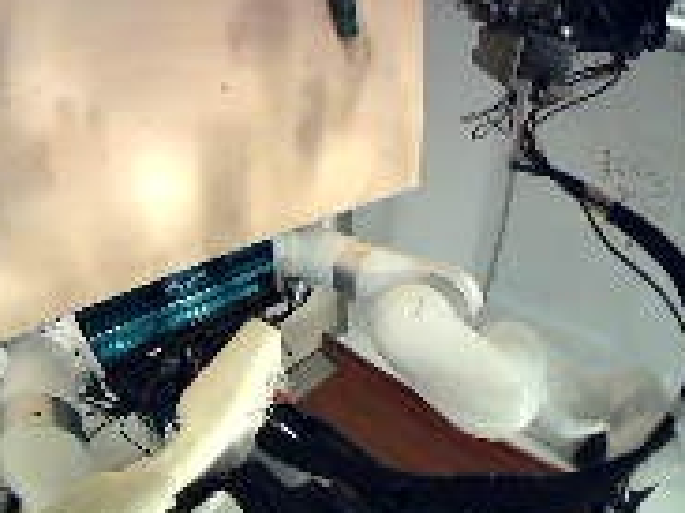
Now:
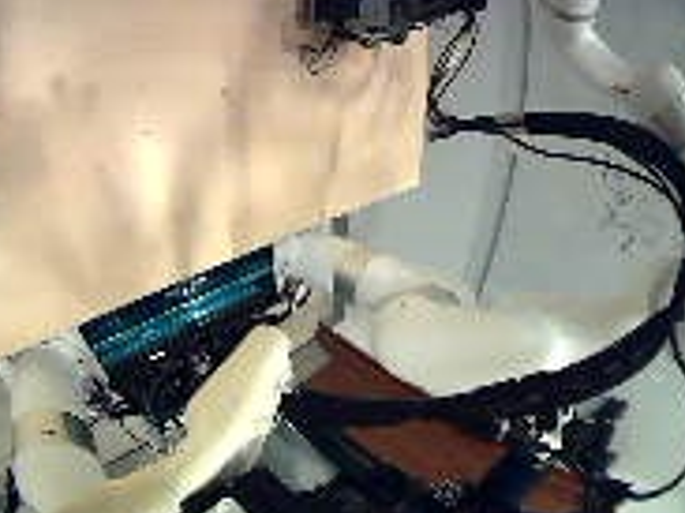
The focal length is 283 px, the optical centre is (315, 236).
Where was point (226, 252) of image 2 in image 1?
[225, 246]
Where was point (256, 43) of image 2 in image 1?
[256, 40]
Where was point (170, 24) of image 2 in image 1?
[172, 21]
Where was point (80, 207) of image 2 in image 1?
[80, 196]
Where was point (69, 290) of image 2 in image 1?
[66, 278]
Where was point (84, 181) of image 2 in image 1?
[85, 171]
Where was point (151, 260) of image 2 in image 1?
[150, 250]
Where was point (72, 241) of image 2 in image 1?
[72, 230]
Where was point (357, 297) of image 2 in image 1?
[357, 292]
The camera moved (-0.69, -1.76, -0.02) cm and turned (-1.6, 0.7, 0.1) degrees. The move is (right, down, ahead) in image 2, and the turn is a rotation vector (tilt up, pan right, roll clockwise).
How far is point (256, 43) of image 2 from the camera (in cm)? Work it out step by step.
Same point in image 1: (256, 40)
Lens distortion: too large to triangulate
Estimated depth ≈ 29.8 cm
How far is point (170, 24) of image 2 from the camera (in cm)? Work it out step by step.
Same point in image 1: (172, 21)
Lens distortion: too large to triangulate
Estimated depth ≈ 22.5 cm
